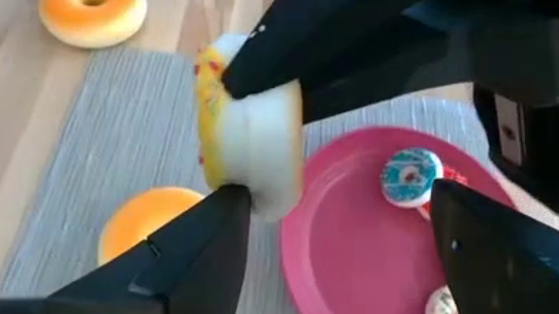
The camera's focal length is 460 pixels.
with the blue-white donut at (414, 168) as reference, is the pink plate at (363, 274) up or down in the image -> down
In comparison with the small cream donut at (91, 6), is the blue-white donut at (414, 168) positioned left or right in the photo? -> right
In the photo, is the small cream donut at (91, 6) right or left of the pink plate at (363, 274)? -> left
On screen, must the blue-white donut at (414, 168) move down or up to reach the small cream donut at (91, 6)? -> up
